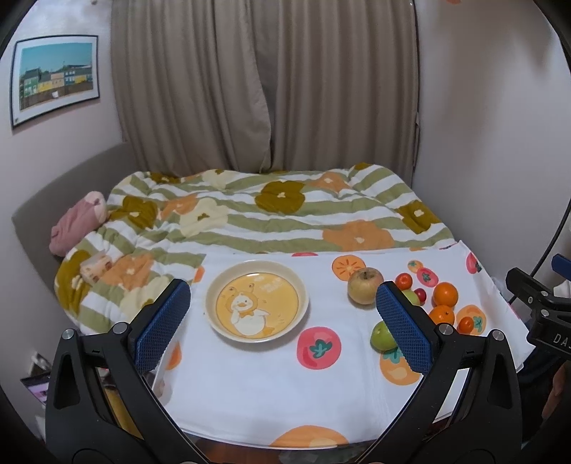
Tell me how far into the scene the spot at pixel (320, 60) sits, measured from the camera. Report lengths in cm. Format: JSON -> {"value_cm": 109.1}
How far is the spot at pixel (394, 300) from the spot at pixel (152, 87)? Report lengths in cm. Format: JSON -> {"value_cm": 166.8}
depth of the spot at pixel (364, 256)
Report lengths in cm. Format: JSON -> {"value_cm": 50.5}
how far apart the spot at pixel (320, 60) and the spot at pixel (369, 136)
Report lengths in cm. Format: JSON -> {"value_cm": 60.4}
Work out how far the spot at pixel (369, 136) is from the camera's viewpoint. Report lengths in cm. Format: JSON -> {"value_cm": 133.8}
